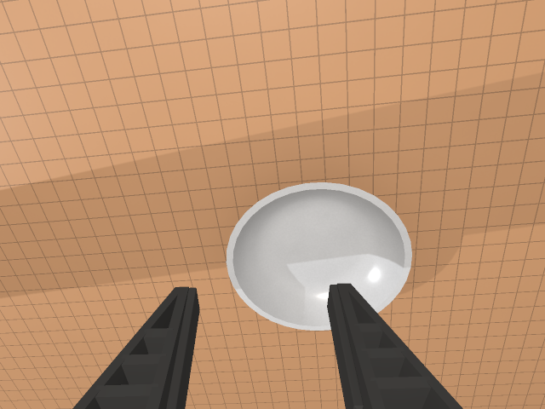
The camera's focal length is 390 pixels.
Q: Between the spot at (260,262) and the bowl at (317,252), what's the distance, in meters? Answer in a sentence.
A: It's about 0.028 meters.
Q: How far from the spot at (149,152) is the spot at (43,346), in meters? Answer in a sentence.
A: I'd say 0.151 meters.
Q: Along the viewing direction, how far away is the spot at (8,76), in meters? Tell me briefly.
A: Roughly 0.156 meters from the viewpoint.
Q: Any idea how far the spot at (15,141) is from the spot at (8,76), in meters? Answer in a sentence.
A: It's about 0.028 meters.
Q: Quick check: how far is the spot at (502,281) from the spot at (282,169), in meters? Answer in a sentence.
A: It's about 0.126 meters.
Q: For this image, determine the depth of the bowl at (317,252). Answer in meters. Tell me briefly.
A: Roughly 0.187 meters from the viewpoint.
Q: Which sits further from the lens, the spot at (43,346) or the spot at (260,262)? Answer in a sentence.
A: It would be the spot at (43,346).
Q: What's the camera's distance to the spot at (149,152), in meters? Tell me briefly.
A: Roughly 0.170 meters.
